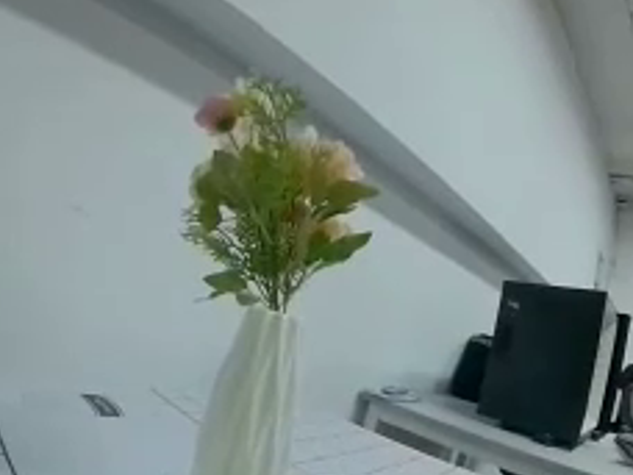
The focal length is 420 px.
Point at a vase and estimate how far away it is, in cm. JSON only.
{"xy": [245, 404], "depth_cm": 28.1}
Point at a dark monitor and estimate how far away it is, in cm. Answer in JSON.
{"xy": [548, 362], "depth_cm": 125.3}
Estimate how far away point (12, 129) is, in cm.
57.9
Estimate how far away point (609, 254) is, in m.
4.101
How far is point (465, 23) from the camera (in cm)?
133.5
